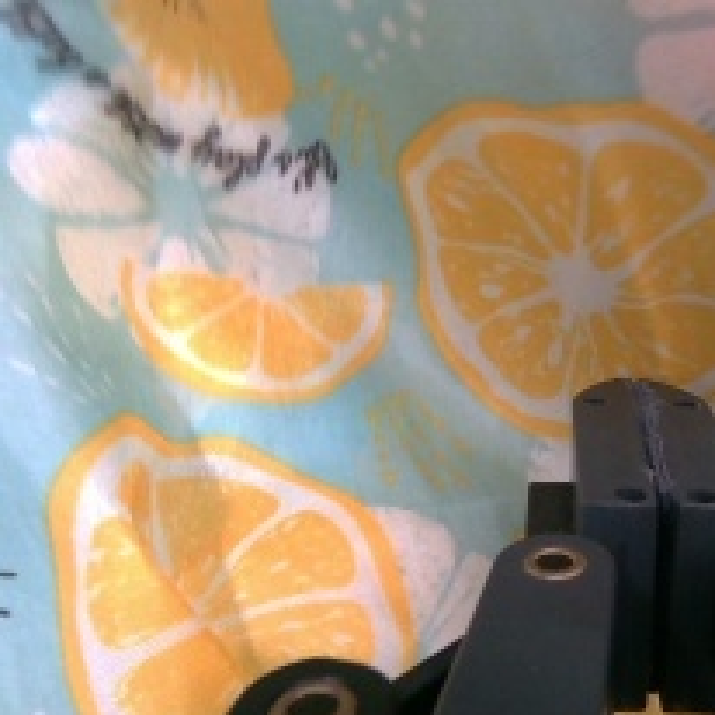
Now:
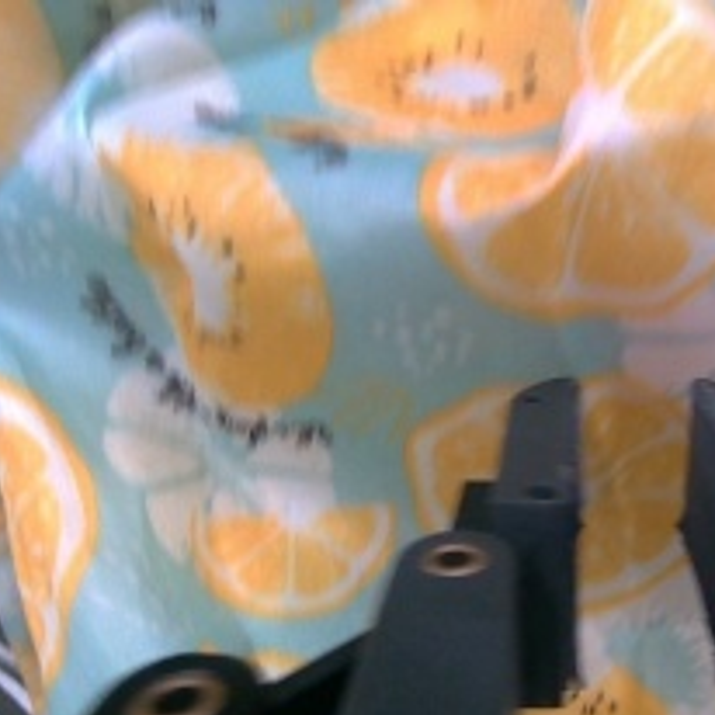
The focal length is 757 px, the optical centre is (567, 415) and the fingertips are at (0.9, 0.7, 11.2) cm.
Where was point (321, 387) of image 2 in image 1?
[293, 107]
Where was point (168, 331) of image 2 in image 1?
[113, 45]
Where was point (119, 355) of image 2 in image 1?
[47, 70]
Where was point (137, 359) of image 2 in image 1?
[72, 74]
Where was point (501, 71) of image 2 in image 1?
out of view
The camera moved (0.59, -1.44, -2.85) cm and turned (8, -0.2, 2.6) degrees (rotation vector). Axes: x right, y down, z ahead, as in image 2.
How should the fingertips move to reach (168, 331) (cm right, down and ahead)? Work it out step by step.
Match in image 1: (113, 45)
Lens distortion: small
Without the rotation = (113, 45) rotated by (-8, 0.2, -2.6) degrees = (128, 188)
Disparity in y = 188 - 331 = -143 px
Pixels from centre = 188 - 415 = -227 px
Depth = (focal length * move down - pixels from centre * move ahead) / disparity = (757 * (-1.44) - (-227) * (-2.85)) / (-143) = (-1090.08 - 646.95) / (-143) = -1737.03 / (-143) = 12.1 cm
Right of the camera = (x - centre x) * depth / focal length = (168 - 567) * 12.1 / 757 = -6.4 cm
Down from the camera = (y - centre y) * depth / focal length = (331 - 415) * 12.1 / 757 = -1.3 cm
Offset = (right, down, depth) - fingertips = (-6.4, -1.3, 12.1) - (0.9, 0.7, 11.2) = (-7.3, -2.0, 0.9) cm
If I closed now, would that point be between the fingertips? no
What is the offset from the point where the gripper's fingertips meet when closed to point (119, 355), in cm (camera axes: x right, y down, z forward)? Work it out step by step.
Match in image 1: (47, 70)
Lens distortion: small
Without the rotation = (47, 70) rotated by (-8, 0.2, -2.6) degrees = (64, 213)
Disparity in y = 213 - 355 = -142 px
Pixels from centre = 213 - 415 = -202 px
Depth = (focal length * move down - pixels from centre * move ahead) / disparity = (757 * (-1.44) - (-202) * (-2.85)) / (-142) = (-1090.08 - 575.7) / (-142) = -1665.78 / (-142) = 11.7 cm
Right of the camera = (x - centre x) * depth / focal length = (119 - 567) * 11.7 / 757 = -6.9 cm
Down from the camera = (y - centre y) * depth / focal length = (355 - 415) * 11.7 / 757 = -0.9 cm
Offset = (right, down, depth) - fingertips = (-6.9, -0.9, 11.7) - (0.9, 0.7, 11.2) = (-7.8, -1.6, 0.5) cm
If I closed now, would that point be between the fingertips? no
